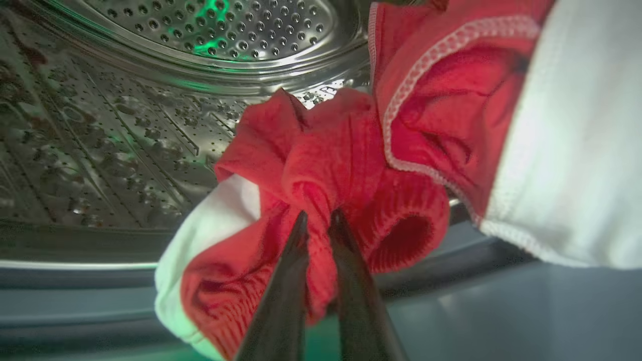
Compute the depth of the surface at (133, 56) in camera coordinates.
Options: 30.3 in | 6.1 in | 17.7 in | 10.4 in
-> 10.4 in
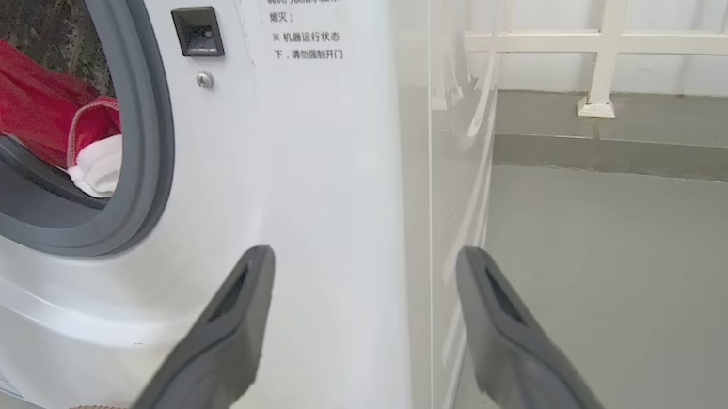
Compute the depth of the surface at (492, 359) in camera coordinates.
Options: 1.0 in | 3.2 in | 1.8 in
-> 3.2 in
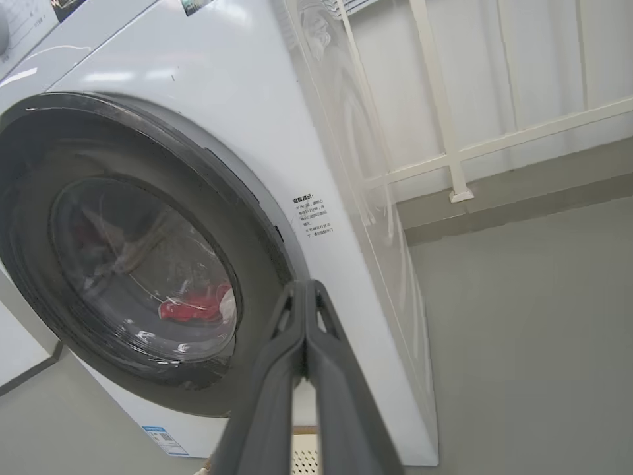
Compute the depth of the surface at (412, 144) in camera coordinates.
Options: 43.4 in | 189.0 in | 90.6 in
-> 43.4 in
